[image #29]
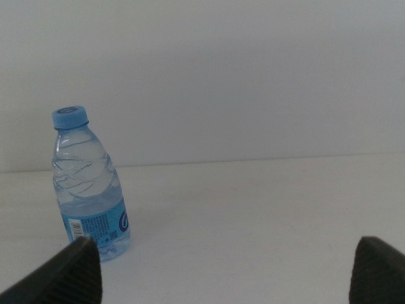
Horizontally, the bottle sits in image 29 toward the left.
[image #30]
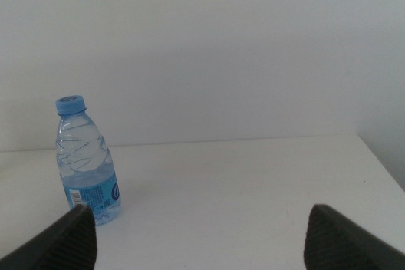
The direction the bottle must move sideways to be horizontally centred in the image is right.
